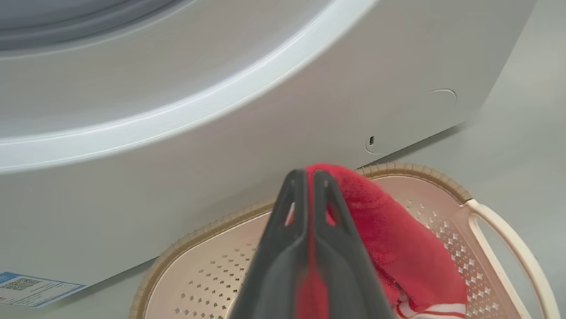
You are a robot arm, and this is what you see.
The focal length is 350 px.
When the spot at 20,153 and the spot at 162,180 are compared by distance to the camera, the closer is the spot at 20,153.
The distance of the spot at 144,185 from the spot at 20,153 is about 8.5 centimeters.
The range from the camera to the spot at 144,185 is 28.2 centimeters.
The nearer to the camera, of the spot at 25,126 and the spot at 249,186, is the spot at 25,126.
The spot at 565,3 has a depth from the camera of 48.7 centimeters.
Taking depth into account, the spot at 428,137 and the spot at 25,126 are 40.7 centimeters apart.
